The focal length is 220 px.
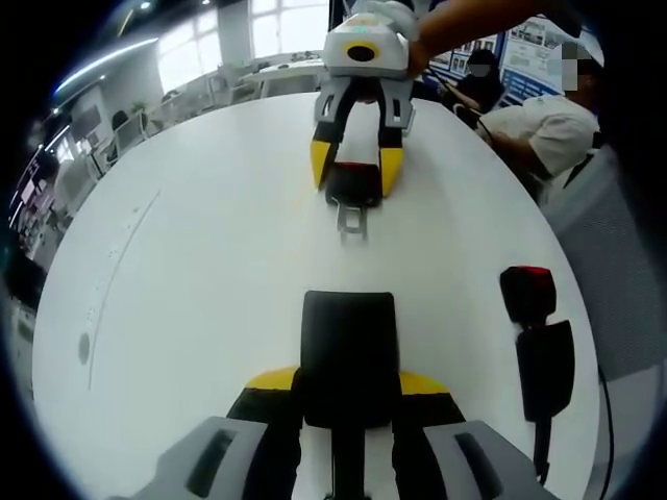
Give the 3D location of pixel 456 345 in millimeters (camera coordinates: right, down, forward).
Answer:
(79, 54, 133)

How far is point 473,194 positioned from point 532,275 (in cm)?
13.5

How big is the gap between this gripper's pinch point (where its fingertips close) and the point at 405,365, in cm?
3.8

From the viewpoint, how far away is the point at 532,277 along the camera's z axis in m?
0.128

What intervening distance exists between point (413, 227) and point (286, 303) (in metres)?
0.126

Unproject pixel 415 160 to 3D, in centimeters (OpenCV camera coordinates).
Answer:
(9.5, -14.2, 25.5)

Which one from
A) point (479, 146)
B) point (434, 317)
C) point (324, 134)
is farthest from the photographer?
point (479, 146)

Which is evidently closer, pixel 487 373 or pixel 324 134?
pixel 487 373

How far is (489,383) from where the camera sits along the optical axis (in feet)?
0.378

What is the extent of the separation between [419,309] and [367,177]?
125mm

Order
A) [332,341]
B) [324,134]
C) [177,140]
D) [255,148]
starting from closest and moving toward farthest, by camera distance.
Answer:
[332,341] < [324,134] < [255,148] < [177,140]

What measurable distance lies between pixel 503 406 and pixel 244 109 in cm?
70.9

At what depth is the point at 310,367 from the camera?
0.098 meters

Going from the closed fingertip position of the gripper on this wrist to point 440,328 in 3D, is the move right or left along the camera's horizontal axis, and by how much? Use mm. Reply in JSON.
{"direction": "right", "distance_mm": 64}

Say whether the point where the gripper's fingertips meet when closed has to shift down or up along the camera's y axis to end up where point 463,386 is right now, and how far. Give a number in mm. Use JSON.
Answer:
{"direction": "down", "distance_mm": 21}

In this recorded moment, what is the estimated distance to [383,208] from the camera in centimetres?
20.1

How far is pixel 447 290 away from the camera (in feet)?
0.510

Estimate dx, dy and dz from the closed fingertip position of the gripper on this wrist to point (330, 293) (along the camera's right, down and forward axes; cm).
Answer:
(-1.0, -4.5, 0.2)

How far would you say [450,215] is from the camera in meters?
0.200

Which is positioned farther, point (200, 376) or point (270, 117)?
point (270, 117)

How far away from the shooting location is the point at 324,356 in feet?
0.330

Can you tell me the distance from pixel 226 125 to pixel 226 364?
1.567 ft

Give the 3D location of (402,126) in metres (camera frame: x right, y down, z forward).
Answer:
(0.057, -0.136, 0.175)

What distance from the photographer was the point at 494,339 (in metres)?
0.133

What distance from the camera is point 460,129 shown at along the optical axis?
1.159 feet

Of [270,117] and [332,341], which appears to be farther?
[270,117]
